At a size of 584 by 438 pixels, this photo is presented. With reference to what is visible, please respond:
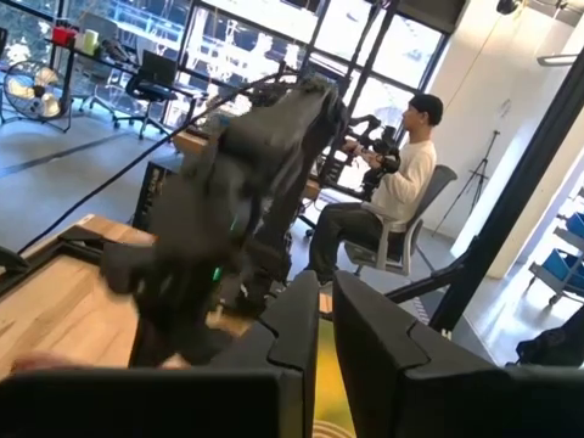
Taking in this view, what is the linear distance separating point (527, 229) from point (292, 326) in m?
4.972

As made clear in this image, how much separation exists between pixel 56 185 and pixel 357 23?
339.9cm

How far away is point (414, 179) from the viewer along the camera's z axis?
221.0 cm

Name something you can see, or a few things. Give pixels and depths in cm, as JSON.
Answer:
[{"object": "table", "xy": [15, 319], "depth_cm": 54.6}]

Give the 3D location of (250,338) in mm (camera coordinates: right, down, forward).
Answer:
(-7, 21, 67)

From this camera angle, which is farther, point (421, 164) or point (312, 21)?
point (312, 21)

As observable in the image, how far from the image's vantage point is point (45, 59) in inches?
165.18

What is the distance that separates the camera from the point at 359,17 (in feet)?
14.058

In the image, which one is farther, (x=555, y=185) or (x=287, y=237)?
(x=555, y=185)

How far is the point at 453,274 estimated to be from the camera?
2.370 ft

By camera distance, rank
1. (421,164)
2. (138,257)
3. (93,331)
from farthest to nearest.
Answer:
1. (421,164)
2. (93,331)
3. (138,257)

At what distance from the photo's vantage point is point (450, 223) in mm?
4801

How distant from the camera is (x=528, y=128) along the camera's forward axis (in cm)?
438.7

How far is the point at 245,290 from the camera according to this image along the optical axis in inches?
29.86

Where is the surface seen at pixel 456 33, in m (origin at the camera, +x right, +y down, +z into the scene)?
(1.811, -2.038, 4.325)

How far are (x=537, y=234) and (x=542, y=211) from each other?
56.4cm

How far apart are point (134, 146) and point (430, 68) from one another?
11.307 ft

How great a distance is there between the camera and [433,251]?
14.852 ft
